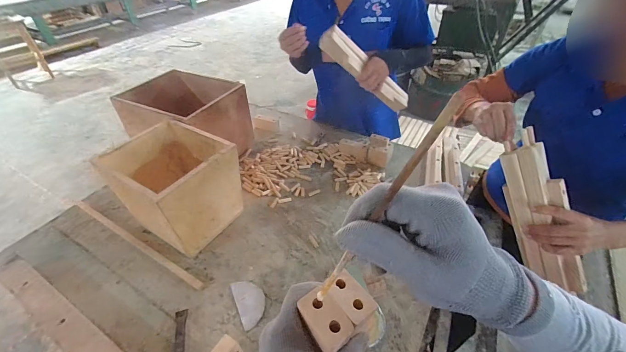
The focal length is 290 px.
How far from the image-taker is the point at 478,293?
6.89 inches

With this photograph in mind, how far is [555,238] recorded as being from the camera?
21.71 inches

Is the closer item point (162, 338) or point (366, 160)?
point (162, 338)

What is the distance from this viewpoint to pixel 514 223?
24.04 inches

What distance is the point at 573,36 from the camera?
2.056 feet

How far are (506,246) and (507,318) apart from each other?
2.412 ft

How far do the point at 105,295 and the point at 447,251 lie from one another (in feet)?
2.548

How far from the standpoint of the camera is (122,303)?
25.48 inches

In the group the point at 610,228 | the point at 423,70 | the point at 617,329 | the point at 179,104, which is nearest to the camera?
the point at 617,329

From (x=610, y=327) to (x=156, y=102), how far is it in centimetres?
118.6

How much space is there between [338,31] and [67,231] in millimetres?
946

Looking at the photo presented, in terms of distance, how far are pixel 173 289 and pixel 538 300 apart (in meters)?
0.700

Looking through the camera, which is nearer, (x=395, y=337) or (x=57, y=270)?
(x=395, y=337)

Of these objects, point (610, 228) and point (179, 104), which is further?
point (179, 104)

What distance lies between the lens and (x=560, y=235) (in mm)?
546

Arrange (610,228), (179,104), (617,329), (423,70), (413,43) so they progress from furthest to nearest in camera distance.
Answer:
(423,70)
(179,104)
(413,43)
(610,228)
(617,329)

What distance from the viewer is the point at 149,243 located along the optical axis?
0.781 m

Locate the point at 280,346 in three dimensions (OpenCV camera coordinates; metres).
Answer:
(-0.028, 0.148, 0.254)

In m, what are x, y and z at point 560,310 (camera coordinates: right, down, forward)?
(0.161, 0.088, 0.190)

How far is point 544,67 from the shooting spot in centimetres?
70.3

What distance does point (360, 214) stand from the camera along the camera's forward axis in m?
0.183

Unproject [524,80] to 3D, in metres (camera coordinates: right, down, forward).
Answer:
(0.545, -0.246, 0.754)

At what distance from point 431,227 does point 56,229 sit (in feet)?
3.445
